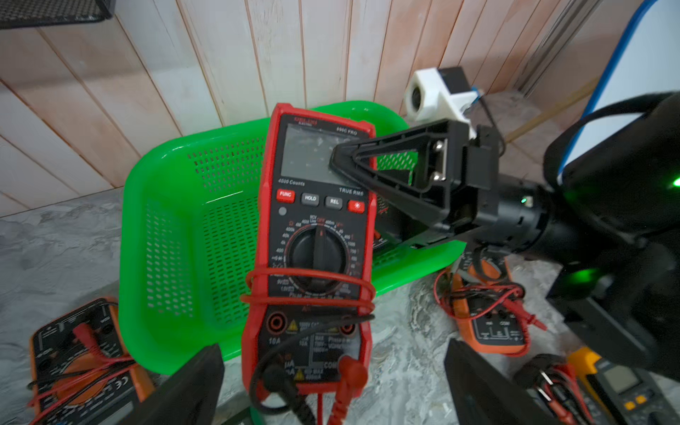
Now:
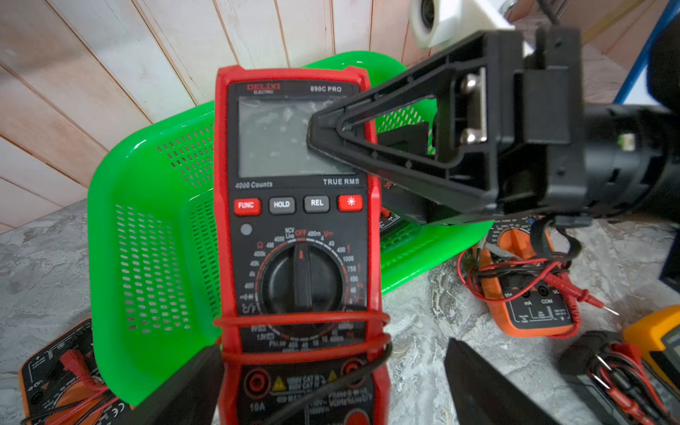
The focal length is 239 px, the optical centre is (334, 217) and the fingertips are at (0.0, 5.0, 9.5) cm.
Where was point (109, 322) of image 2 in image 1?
[134, 297]
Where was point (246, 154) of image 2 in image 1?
[288, 161]
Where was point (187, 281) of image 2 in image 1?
[195, 275]
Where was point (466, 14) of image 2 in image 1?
[440, 106]
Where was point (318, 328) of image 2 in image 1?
[326, 287]
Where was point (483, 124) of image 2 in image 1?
[444, 170]
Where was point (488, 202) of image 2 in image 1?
[443, 218]
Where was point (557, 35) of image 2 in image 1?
[487, 130]
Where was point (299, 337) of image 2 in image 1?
[312, 292]
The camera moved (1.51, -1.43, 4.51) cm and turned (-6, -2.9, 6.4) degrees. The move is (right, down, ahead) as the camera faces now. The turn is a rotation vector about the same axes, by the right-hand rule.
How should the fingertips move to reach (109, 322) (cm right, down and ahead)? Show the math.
In image 1: (134, 297)
Lens distortion: small
With the camera's turn undone = (134, 297) rotated by (6, 2.9, -6.4) degrees = (168, 287)
Shift in x = 168 - 109 = 59 px
Pixels from centre = 168 - 334 = -166 px
Depth = (focal length * move right - pixels from centre * move ahead) / shift = (239 * 1.51 - (-166) * 4.51) / 59 = (360.89 - (-748.66)) / 59 = 1109.55 / 59 = 18.8 cm
Right of the camera ~ -17.8 cm
Down from the camera ~ 7.8 cm
From the fingertips = (right, down, depth) - fingertips = (-17.8, 7.8, 18.8) - (0.0, 5.0, 9.5) = (-17.8, 2.8, 9.3) cm
Would closing now pinch that exact spot? no
